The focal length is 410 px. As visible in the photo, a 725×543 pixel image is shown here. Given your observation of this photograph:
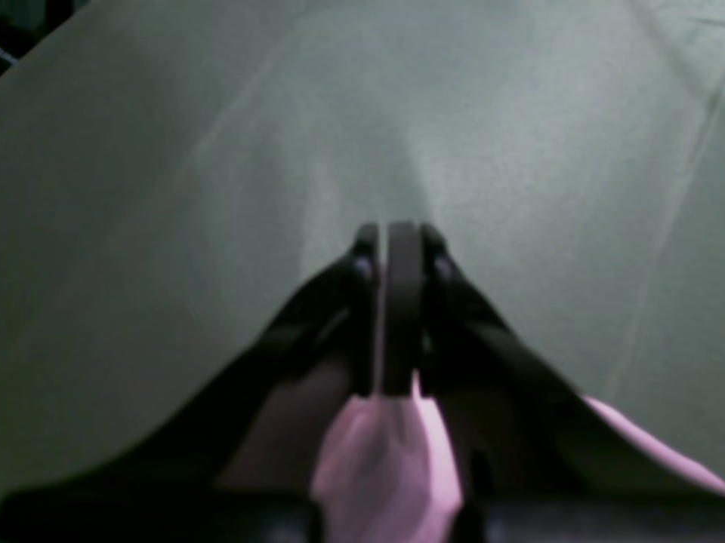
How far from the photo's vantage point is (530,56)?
0.257 meters

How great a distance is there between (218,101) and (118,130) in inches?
2.02

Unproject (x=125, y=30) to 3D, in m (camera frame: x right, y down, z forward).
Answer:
(-0.131, -0.134, 0.236)

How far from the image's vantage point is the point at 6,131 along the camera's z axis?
209 mm

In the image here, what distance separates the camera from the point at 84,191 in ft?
0.662

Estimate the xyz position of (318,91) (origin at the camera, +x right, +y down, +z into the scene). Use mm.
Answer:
(-24, -101, 233)

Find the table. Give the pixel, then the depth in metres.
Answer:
(578,151), 0.234 metres

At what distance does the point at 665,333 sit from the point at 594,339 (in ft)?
0.132

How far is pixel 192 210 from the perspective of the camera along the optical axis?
20.3cm

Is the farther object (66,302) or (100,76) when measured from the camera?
(100,76)

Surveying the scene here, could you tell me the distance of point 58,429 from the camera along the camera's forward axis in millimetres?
168

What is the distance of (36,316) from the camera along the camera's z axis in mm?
181

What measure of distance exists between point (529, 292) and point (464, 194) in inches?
2.43

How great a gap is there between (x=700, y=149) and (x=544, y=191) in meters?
0.116

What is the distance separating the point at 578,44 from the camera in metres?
0.264

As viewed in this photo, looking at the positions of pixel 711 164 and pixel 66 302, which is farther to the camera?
pixel 711 164

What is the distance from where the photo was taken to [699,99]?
10.08 inches
